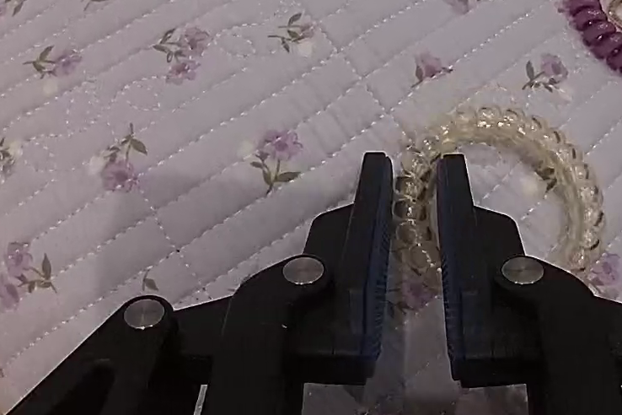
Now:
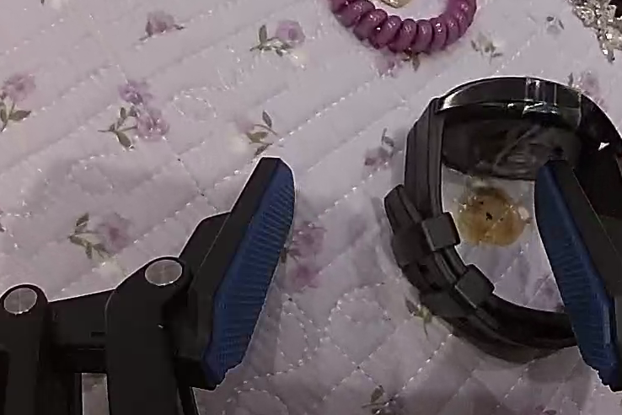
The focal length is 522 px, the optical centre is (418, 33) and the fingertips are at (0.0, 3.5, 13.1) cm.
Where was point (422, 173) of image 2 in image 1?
out of view
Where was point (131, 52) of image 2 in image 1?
[404, 100]
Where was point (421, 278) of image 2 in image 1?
out of view
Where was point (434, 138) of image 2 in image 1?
out of view
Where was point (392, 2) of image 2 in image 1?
out of view
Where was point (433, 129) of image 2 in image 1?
out of view
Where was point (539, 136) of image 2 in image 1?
out of view
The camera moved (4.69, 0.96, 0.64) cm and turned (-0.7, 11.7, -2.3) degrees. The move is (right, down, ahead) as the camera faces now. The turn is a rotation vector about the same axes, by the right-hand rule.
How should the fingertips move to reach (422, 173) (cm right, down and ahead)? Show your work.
In image 1: out of view, so can't triangulate
Estimated depth ≈ 11.5 cm
Right of the camera = (x - centre x) × depth / focal length = (422 - 418) × 11.5 / 522 = 0.1 cm
Down from the camera = (y - centre y) × depth / focal length = (173 - 33) × 11.5 / 522 = 3.1 cm
From the fingertips = (right, down, depth) - fingertips = (0.1, 3.1, 11.5) - (0.0, 3.5, 13.1) = (0.1, -0.4, -1.6) cm
Between the fingers? yes
